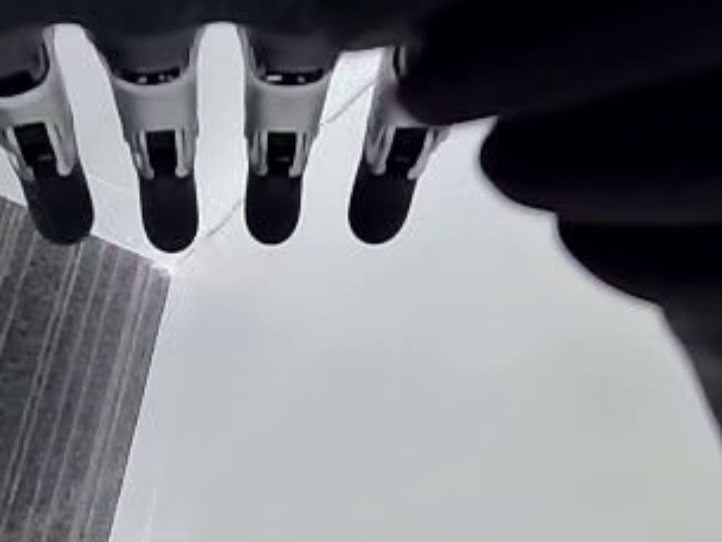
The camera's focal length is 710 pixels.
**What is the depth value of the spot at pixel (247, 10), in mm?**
78 mm

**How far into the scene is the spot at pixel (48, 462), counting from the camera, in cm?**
58.9 cm

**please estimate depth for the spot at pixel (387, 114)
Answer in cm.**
12.8 cm

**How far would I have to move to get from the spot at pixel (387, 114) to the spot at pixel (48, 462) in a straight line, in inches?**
22.6 in

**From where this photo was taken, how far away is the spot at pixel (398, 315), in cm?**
35.7 cm

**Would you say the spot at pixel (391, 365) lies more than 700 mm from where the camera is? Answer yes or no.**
No

